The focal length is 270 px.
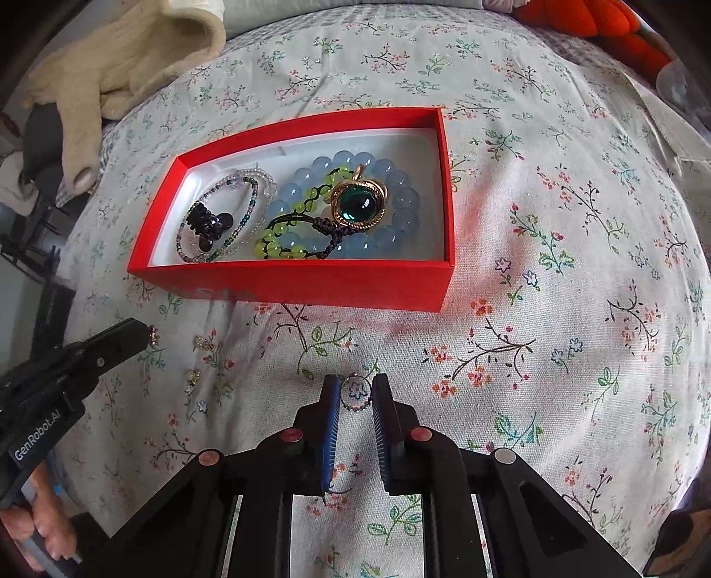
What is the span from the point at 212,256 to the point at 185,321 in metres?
0.075

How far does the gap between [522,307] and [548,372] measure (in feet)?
0.124

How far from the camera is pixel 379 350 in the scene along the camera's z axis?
0.134 meters

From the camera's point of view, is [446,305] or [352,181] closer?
[352,181]

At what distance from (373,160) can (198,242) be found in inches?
4.10

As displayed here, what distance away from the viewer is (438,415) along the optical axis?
0.122m

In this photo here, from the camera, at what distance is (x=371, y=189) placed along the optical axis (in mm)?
98

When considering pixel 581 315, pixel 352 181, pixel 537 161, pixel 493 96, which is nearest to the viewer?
pixel 352 181

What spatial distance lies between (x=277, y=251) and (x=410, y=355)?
0.078 m

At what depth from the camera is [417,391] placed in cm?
12.9

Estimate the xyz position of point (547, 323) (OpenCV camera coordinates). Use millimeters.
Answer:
(103, 5, 123)

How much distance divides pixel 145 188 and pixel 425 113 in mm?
326

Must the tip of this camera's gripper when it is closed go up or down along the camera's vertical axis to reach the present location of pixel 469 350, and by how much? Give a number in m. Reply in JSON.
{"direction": "up", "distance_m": 0.018}

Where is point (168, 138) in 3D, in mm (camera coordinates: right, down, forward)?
(-292, -271, 284)

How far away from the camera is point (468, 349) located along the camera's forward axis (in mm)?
126

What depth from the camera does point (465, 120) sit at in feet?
0.542

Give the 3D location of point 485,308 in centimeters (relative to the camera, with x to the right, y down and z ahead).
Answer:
(6.5, -0.2, 12.9)

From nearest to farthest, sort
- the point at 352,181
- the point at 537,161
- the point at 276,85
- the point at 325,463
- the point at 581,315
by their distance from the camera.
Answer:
the point at 325,463 < the point at 352,181 < the point at 581,315 < the point at 537,161 < the point at 276,85

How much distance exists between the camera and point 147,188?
0.235 metres

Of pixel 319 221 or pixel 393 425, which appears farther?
pixel 319 221

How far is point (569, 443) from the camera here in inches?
3.99

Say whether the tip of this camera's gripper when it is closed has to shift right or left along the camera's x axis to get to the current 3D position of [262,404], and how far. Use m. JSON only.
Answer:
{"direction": "left", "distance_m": 0.053}

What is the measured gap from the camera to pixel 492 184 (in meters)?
0.147

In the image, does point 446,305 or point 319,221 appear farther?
point 446,305

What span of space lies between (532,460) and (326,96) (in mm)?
335

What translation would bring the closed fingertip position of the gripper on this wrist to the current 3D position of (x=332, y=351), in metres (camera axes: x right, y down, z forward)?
(-0.014, -0.017, 0.009)

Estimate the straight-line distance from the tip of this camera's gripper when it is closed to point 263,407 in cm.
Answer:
5.5
